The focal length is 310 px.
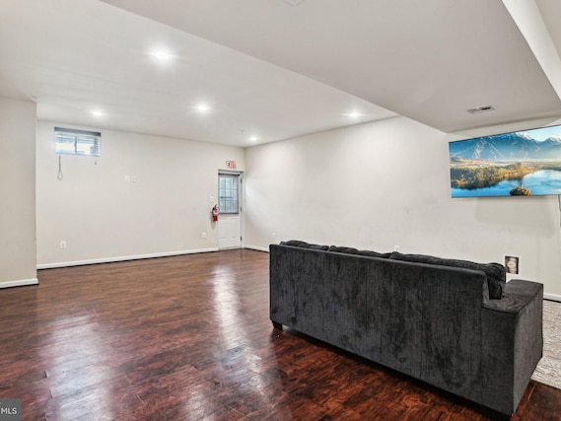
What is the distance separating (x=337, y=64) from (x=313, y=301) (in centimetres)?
192

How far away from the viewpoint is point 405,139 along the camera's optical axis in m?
5.33

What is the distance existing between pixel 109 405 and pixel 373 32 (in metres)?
2.80

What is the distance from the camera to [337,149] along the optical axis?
636 centimetres

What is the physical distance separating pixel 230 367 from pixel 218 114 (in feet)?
13.9

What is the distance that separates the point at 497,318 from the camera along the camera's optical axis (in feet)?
5.58

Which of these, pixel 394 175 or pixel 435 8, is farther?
pixel 394 175

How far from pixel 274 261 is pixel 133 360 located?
4.58ft

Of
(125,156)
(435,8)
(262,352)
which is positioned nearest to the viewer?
(435,8)

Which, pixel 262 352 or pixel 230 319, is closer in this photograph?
pixel 262 352

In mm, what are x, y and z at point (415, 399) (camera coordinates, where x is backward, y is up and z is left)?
(-1909, -1154, -819)

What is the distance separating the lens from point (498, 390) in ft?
5.58

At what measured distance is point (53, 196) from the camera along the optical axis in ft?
18.4

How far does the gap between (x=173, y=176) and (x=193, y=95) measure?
10.7ft

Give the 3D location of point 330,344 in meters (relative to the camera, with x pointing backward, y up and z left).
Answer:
(-2.58, -1.12, -0.41)

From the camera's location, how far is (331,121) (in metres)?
5.83

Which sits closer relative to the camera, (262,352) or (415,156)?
(262,352)

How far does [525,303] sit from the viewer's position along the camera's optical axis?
1.82 meters

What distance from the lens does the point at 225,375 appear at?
7.03 feet

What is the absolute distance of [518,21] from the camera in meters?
1.90

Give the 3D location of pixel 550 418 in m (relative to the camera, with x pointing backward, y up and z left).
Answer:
(-1.77, -1.15, -1.49)

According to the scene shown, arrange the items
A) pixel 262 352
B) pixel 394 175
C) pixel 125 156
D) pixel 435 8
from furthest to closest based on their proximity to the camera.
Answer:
pixel 125 156 → pixel 394 175 → pixel 262 352 → pixel 435 8

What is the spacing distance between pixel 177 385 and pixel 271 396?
2.07 ft
